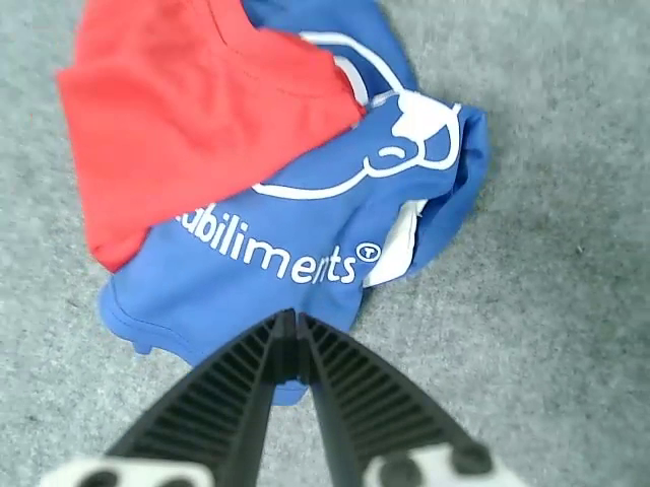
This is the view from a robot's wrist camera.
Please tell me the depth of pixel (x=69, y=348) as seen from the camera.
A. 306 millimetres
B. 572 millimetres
A
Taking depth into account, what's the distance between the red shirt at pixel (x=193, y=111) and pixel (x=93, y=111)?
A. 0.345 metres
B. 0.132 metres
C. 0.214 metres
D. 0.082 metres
D
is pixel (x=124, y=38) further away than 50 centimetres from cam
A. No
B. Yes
A
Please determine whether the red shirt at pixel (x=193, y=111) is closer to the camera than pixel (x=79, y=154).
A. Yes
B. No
A
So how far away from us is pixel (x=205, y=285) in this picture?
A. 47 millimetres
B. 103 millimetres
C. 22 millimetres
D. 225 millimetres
D
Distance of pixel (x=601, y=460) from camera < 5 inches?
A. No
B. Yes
A
